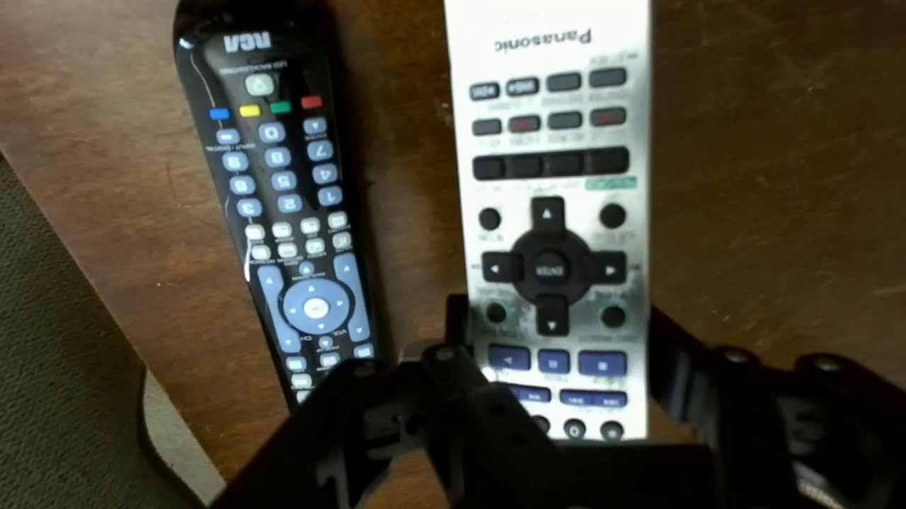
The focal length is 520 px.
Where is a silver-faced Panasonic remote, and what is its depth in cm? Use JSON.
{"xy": [548, 57], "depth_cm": 12.8}
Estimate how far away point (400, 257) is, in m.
0.23
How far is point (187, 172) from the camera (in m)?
0.20
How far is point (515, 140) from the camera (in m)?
0.14
